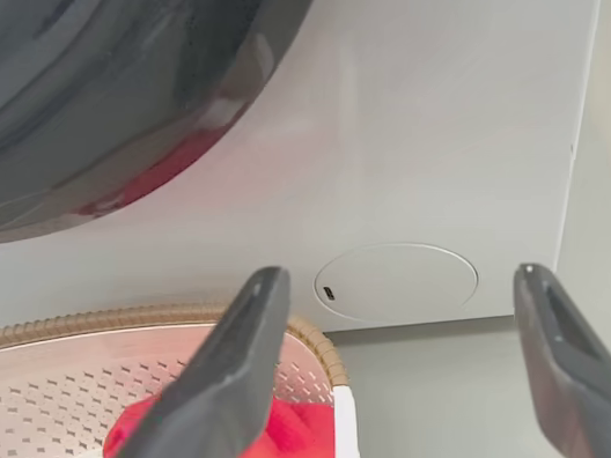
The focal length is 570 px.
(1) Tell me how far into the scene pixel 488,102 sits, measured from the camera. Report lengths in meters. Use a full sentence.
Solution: Pixel 488,102 has a depth from the camera of 0.280 m.
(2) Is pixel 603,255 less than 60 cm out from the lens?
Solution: yes
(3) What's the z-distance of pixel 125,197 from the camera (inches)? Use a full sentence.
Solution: Measured from the camera, pixel 125,197 is 11.5 in away.
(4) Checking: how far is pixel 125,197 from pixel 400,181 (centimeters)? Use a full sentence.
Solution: The distance from pixel 125,197 to pixel 400,181 is 14.0 cm.
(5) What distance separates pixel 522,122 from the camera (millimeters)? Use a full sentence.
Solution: From where the picture was taken, pixel 522,122 is about 289 mm away.
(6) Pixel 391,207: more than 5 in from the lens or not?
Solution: yes
